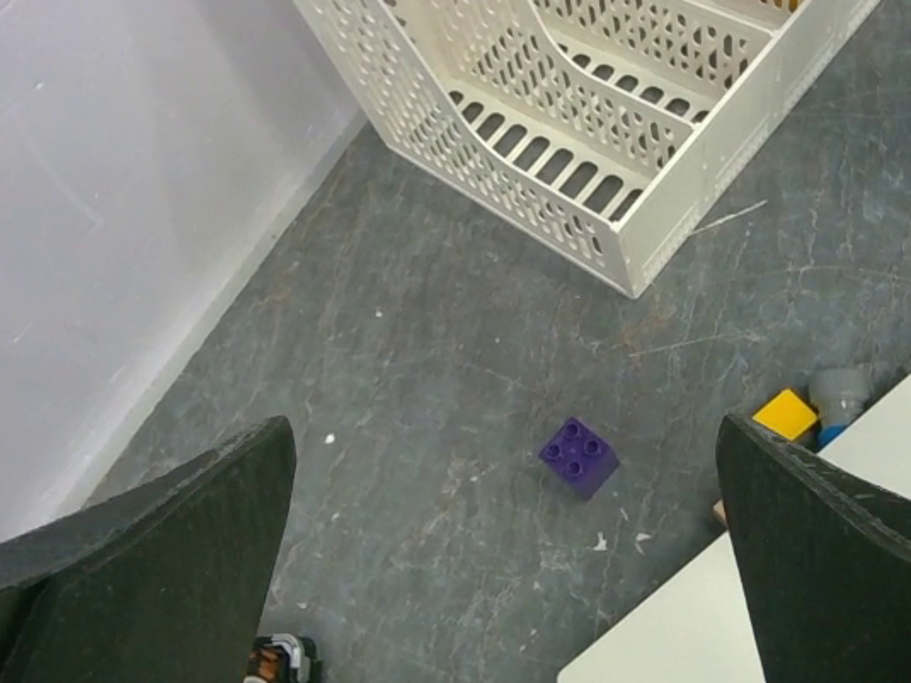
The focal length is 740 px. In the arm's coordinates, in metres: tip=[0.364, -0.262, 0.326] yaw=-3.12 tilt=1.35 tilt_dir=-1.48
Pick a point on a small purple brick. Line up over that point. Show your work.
Small purple brick: pixel (579, 457)
Spot straight below the gripper: (656, 597)
Error right in the picture ≈ -0.038 m
Error up in the picture ≈ 0.080 m
Picture right, in the arm's axes = (cos(yaw), sin(yaw)) = (cos(-3.12), sin(-3.12)) = (-1.000, -0.022)
Picture up, in the arm's axes = (-sin(yaw), cos(yaw)) = (0.022, -1.000)
Move = error right × picture right + error up × picture up = -0.038 × (-1.000, -0.022) + 0.080 × (0.022, -1.000) = (0.040, -0.079) m
Target = tip + move = (0.364, -0.262) + (0.040, -0.079) = (0.404, -0.341) m
Distance to move = √(0.040² + (-0.079)²) = 0.089 m
Lined up before moving (within 0.02 m)? 0.089 ≥ 0.02, so no
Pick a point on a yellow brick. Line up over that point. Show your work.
Yellow brick: pixel (796, 414)
Spot straight below the gripper: (656, 597)
Error right in the picture ≈ 0.086 m
Error up in the picture ≈ 0.101 m
Picture right, in the arm's axes = (cos(yaw), sin(yaw)) = (cos(-3.12), sin(-3.12)) = (-1.000, -0.022)
Picture up, in the arm's axes = (-sin(yaw), cos(yaw)) = (0.022, -1.000)
Move = error right × picture right + error up × picture up = 0.086 × (-1.000, -0.022) + 0.101 × (0.022, -1.000) = (-0.084, -0.103) m
Target = tip + move = (0.364, -0.262) + (-0.084, -0.103) = (0.280, -0.365) m
Distance to move = √((-0.084)² + (-0.103)²) = 0.133 m
Lined up before moving (within 0.02 m)? 0.133 ≥ 0.02, so no
